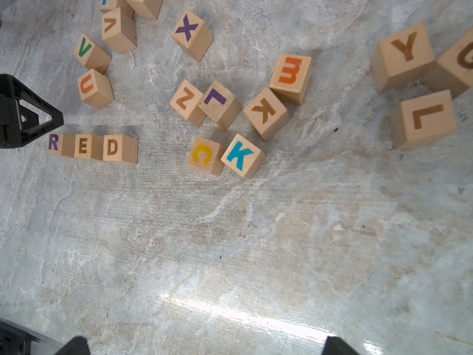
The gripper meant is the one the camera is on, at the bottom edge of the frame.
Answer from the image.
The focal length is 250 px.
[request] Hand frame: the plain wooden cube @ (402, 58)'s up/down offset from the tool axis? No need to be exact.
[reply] Up by 10 centimeters.
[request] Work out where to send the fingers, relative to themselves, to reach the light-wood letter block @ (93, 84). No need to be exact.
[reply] Left by 15 centimeters, up by 8 centimeters and forward by 28 centimeters.
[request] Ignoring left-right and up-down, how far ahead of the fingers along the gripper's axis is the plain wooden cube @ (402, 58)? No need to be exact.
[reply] 16 centimeters.
